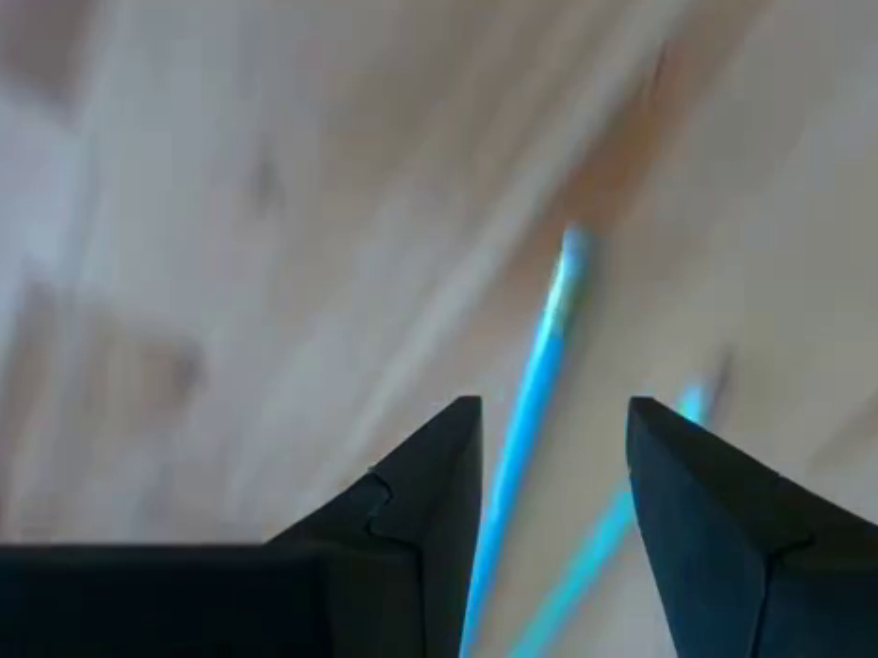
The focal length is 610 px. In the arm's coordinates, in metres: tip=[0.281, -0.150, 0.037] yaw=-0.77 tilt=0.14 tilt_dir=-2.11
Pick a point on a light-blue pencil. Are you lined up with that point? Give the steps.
Light-blue pencil: pixel (543, 366)
Where the gripper would land: (545, 327)
Offset right in the picture ≈ 0.000 m
Offset up in the picture ≈ -0.011 m
Picture right, in the arm's axes = (cos(yaw), sin(yaw)) = (cos(-0.77), sin(-0.77)) = (0.718, -0.696)
Picture up, in the arm's axes = (-sin(yaw), cos(yaw)) = (0.696, 0.718)
Move = offset right * picture right + offset up * picture up = 0.000 * (0.718, -0.696) + (-0.011) * (0.696, 0.718) = (-0.008, -0.008) m
Goal = tip + move = (0.281, -0.150) + (-0.008, -0.008) = (0.273, -0.158) m
Distance to move = sqrt((-0.008)^2 + (-0.008)^2) = 0.011 m
Lined up (within 0.02 m)? 0.011 < 0.02, so yes
